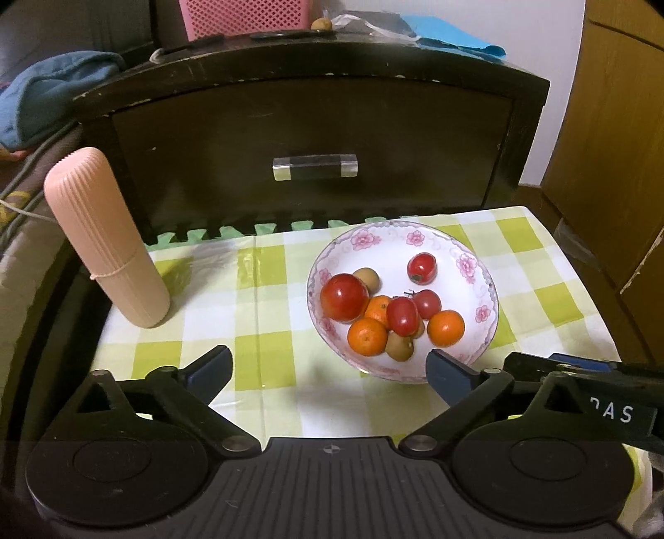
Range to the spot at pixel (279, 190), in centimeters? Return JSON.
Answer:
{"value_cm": 34}
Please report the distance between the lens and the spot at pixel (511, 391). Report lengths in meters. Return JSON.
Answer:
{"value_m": 0.08}
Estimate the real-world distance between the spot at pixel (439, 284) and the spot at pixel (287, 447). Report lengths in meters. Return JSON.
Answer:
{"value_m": 0.27}
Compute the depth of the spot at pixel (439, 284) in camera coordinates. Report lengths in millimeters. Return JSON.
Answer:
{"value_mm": 304}
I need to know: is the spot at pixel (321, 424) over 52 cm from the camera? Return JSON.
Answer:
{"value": false}
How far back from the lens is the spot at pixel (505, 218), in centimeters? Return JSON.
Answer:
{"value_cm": 36}
